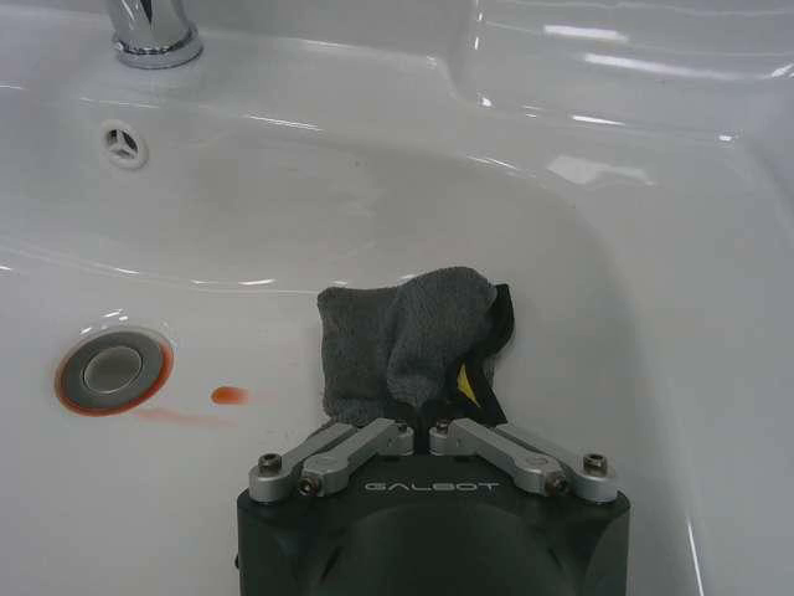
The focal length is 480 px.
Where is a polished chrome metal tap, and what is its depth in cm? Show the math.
Pixel: (151, 26)
Edges: (113, 34), (197, 34)
Apparent size = 197 - 113 = 84 px
Physical size: about 4.6 cm
Distance from the camera = focal length * physical size / apparent size = 480 * 4.6 / 84 = 26.3 cm
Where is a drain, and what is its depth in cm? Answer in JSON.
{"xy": [111, 369], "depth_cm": 29.7}
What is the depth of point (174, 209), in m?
0.295
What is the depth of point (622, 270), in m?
0.208
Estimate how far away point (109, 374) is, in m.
0.295
